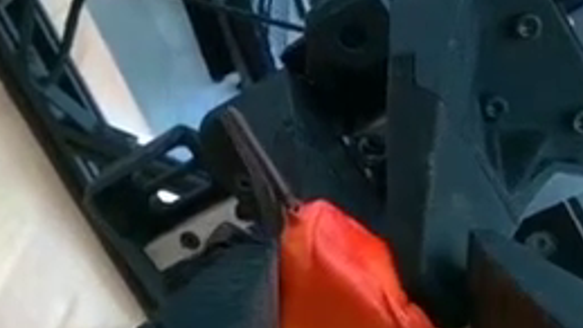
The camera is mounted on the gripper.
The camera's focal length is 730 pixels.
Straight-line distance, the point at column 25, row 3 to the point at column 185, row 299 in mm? Around 462 millimetres.
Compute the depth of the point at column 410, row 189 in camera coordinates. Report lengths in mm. Around 113 millimetres.
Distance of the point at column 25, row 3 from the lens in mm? Around 494 millimetres.
